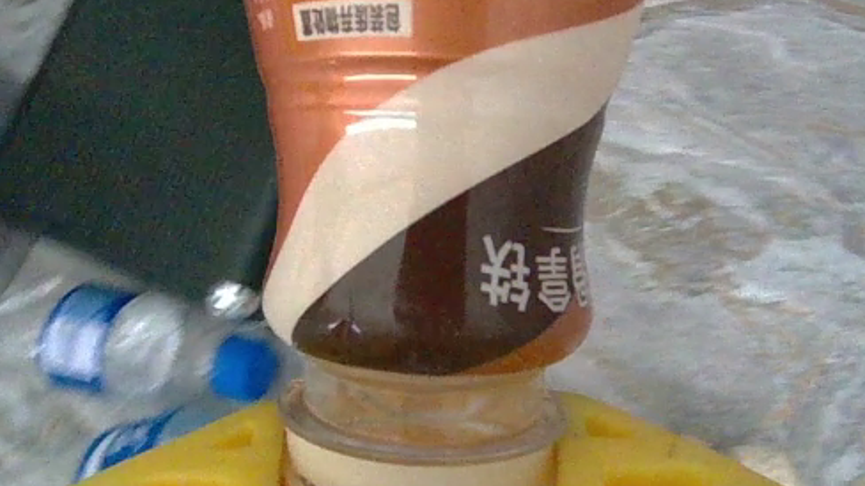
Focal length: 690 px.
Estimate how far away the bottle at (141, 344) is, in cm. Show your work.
Real size ~ 12.2 cm
Endpoints: (42, 331), (279, 364)
Size in the image = sqrt((279 - 42)**2 + (364 - 331)**2) = 239 px
Depth = focal length * real size / size in the image = 690 * 12.2 / 239 = 35.2 cm
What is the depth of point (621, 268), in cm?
30.5
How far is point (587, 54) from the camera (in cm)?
6.8
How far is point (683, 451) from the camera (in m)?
0.074
